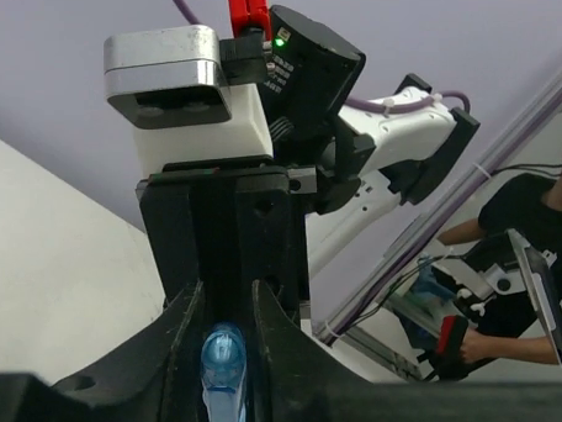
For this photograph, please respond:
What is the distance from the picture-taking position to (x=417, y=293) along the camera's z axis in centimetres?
157.2

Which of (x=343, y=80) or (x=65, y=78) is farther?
(x=65, y=78)

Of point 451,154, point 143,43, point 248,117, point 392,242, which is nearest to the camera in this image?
point 143,43

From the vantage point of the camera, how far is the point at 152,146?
0.206 meters

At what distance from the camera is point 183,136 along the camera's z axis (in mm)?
204

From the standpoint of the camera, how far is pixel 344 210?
0.555 m

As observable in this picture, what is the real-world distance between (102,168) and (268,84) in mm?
633

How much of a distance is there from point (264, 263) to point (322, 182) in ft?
0.449

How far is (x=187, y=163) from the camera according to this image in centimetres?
21.1

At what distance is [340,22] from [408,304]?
96.5 cm

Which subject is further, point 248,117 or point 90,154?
point 90,154

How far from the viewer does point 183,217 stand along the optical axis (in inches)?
7.67

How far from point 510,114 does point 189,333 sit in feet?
2.682

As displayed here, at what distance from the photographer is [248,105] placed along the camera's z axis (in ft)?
0.655

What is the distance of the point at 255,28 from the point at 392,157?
272 millimetres

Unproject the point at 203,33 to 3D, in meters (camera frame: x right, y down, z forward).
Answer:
(-0.027, -0.061, 0.167)

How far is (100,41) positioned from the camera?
2.443ft

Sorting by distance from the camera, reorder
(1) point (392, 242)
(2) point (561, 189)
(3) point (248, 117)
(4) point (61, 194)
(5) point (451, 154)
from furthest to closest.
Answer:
(2) point (561, 189) → (1) point (392, 242) → (4) point (61, 194) → (5) point (451, 154) → (3) point (248, 117)

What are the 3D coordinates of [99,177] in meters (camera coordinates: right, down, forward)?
(-0.316, -0.059, 0.819)

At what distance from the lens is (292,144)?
0.941 ft

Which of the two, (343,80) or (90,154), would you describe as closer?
(343,80)

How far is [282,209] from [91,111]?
68.6 cm

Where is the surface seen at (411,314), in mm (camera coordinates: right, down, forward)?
(384, 306, 1438)
